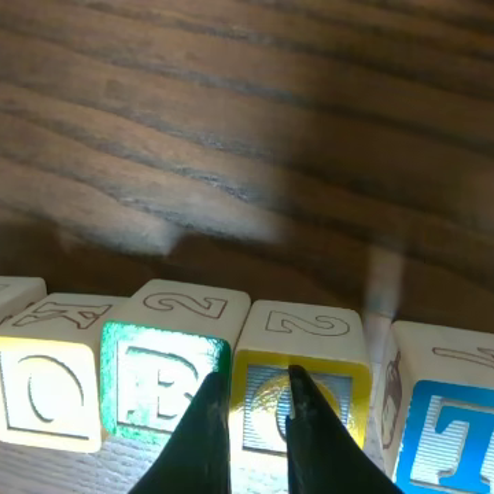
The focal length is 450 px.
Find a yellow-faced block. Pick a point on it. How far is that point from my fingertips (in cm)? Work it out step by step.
Where the fingertips would meet: pixel (243, 408), depth ≈ 9.5 cm
Yellow-faced block: pixel (39, 350), depth ≈ 10.4 cm
Forward = object depth − fingertip depth = 10.4 − 9.5 = 0.9 cm
Right of the fingertips ≈ -4.8 cm
Down from the fingertips ≈ -1.0 cm
Distance = √(forward² + right² + down²) = √(0.9² + (-4.8)² + (-1.0)²) = 5.0 cm
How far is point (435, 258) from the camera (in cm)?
11.4
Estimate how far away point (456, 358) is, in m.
0.10
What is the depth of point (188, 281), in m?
0.13
